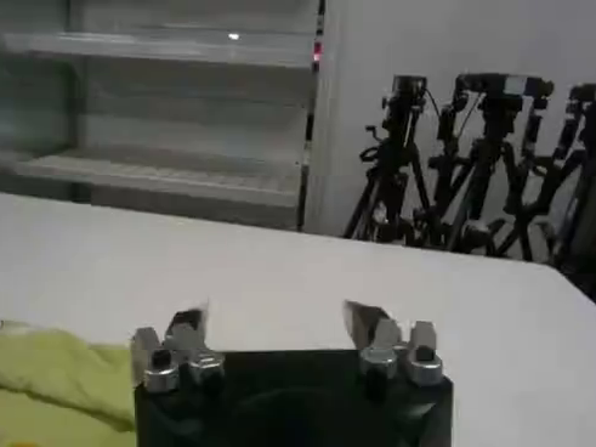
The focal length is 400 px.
Query: What distance is there between the spot at pixel 476,148 and the spot at pixel 321,328 in mm?
Result: Close to 968 millimeters.
Query: what is distance of the spot at pixel 579,250 to the camera
(Unit: mm)
Result: Estimated at 1157 millimeters.
Query: How far into the scene is the spot at pixel 182,72, counting from the camera in mm?
Result: Looks like 1397 millimeters.
Query: Between the spot at pixel 321,328 and the spot at pixel 219,57, which is further from where the shot was taken?
Result: The spot at pixel 219,57 is further away.
Query: depth from camera for the spot at pixel 476,148
(Unit: mm)
Result: 1189 millimeters or so.
Query: What is the distance between the camera and the spot at pixel 58,186 in mm?
Result: 1447 millimeters, roughly.
